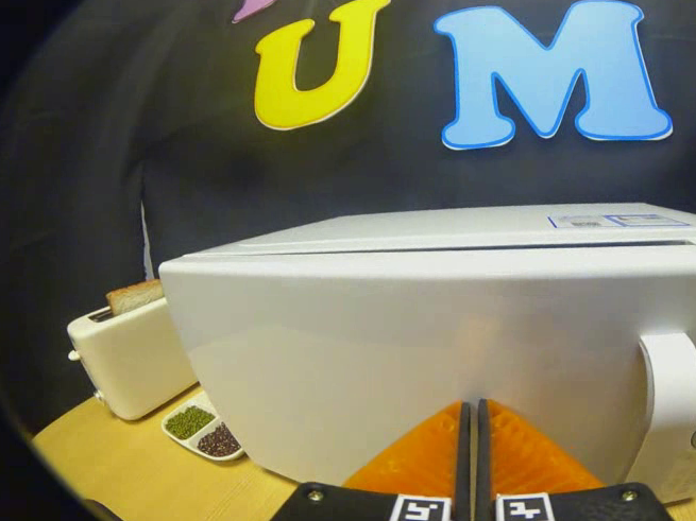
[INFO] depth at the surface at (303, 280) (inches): 6
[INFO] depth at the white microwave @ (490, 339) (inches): 5
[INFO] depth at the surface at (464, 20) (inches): 16
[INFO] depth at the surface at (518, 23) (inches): 15
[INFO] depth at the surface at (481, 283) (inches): 4
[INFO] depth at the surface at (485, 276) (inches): 4
